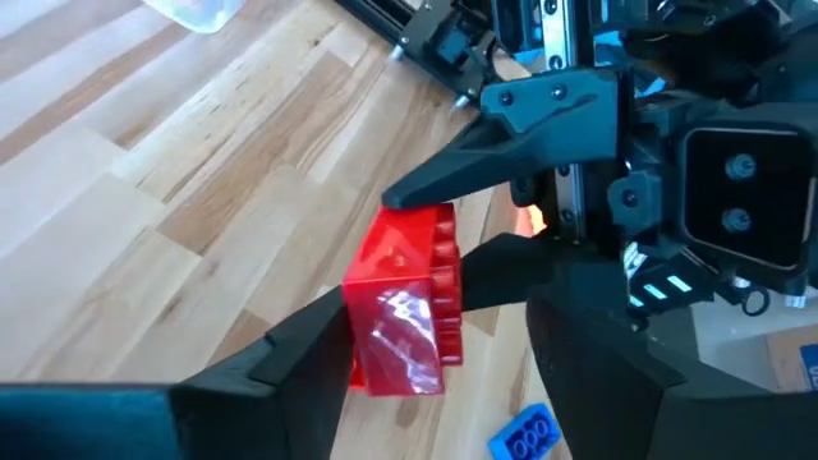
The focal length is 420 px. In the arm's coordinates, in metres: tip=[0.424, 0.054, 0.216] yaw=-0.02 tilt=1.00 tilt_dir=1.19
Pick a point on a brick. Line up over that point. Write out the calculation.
Brick: at (405, 300)
Spot straight below the gripper: (450, 305)
Offset right in the image ≈ -0.017 m
Offset up in the image ≈ -0.004 m
Image right, in the arm's axes = (cos(yaw), sin(yaw)) = (cos(-0.02), sin(-0.02)) = (1.000, -0.020)
Image up, in the arm's axes = (-sin(yaw), cos(yaw)) = (0.020, 1.000)
Move = offset right × image right + offset up × image up = -0.017 × (1.000, -0.020) + (-0.004) × (0.020, 1.000) = (-0.017, -0.004) m
New position = tip + move = (0.424, 0.054) + (-0.017, -0.004) = (0.407, 0.050) m
Length of the move = √((-0.017)² + (-0.004)²) = 0.017 m
Lined up already (within 0.02 m)? 0.017 < 0.02, so yes
